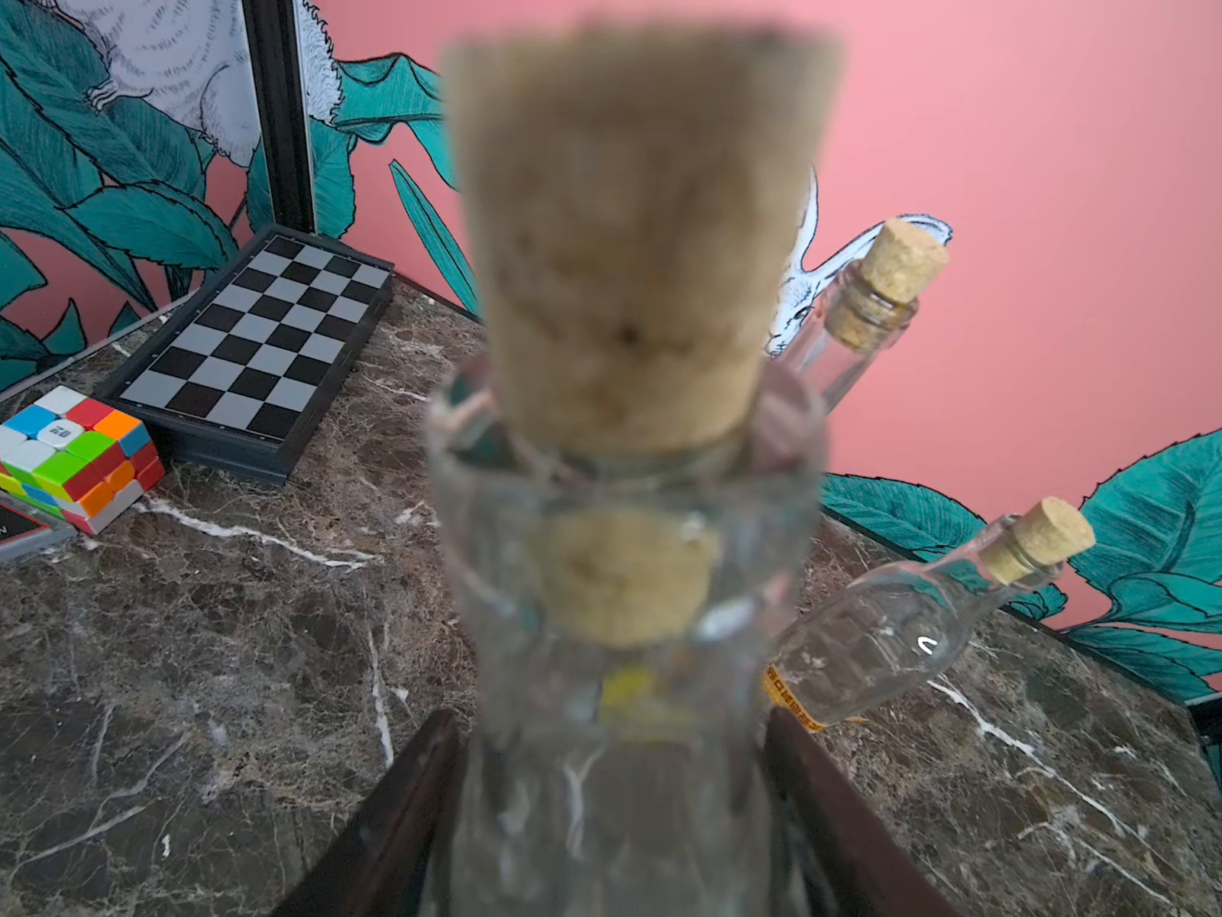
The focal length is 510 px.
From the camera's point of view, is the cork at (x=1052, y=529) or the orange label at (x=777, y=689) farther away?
orange label

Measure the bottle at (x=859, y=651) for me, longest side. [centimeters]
18.6

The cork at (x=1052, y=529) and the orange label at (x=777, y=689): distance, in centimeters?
17.4

